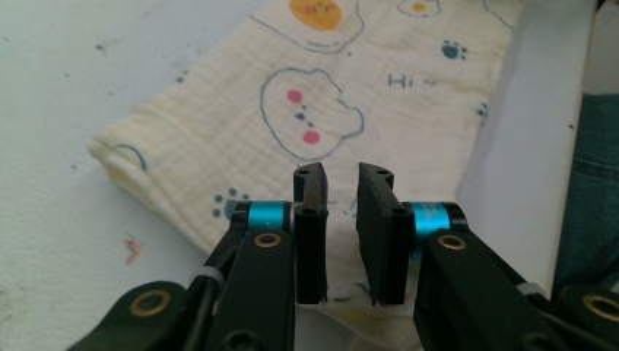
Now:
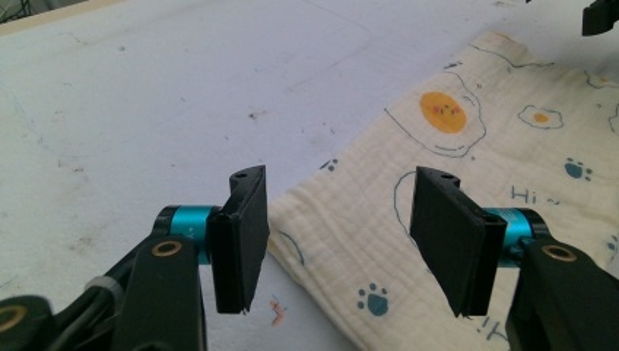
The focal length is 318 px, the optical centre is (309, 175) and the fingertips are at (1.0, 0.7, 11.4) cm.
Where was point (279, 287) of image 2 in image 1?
[133, 222]
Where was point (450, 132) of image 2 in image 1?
[324, 30]
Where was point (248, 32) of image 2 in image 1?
out of view
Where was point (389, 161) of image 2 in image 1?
[254, 61]
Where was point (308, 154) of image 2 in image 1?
[170, 78]
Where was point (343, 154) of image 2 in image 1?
[199, 62]
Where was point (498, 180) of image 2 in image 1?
[375, 70]
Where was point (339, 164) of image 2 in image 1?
[191, 73]
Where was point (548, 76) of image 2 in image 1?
out of view
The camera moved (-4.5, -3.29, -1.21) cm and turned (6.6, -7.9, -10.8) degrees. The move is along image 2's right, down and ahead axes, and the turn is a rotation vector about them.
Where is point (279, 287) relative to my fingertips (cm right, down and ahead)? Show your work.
Match in image 1: (133, 222)
Lens distortion: small
Corrected for the turn = (133, 222) rotated by (-6.6, 7.9, 10.8) degrees = (175, 227)
Parallax in x = 175 - 279 = -104 px
Pixels from centre = 175 - 309 = -134 px
Depth = (focal length · move right - pixels from centre · move ahead) / parallax = (318 · (-4.5) - (-134) · (-1.21)) / (-104) = (-1431 - 162.14) / (-104) = -1593.14 / (-104) = 15.3 cm
Right of the camera = (x - centre x) · depth / focal length = (279 - 309) · 15.3 / 318 = -1.4 cm
Down from the camera = (y - centre y) · depth / focal length = (287 - 175) · 15.3 / 318 = 5.4 cm
Offset = (right, down, depth) - fingertips = (-1.4, 5.4, 15.3) - (1.0, 0.7, 11.4) = (-2.4, 4.7, 3.9) cm
Would the fingertips close on that exact spot? no
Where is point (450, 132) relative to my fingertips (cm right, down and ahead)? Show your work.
Match in image 1: (324, 30)
Lens distortion: small
Corrected for the turn = (324, 30) rotated by (-6.6, 7.9, 10.8) degrees = (390, 79)
Parallax in x = 390 - 450 = -60 px
Pixels from centre = 390 - 309 = 81 px
Depth = (focal length · move right - pixels from centre · move ahead) / parallax = (318 · (-4.5) - 81 · (-1.21)) / (-60) = (-1431 - (-98.01)) / (-60) = -1332.99 / (-60) = 22.2 cm
Right of the camera = (x - centre x) · depth / focal length = (450 - 309) · 22.2 / 318 = 9.8 cm
Down from the camera = (y - centre y) · depth / focal length = (132 - 175) · 22.2 / 318 = -3.0 cm
Offset = (right, down, depth) - fingertips = (9.8, -3.0, 22.2) - (1.0, 0.7, 11.4) = (8.8, -3.7, 10.8) cm
Would the fingertips close on that exact spot? no
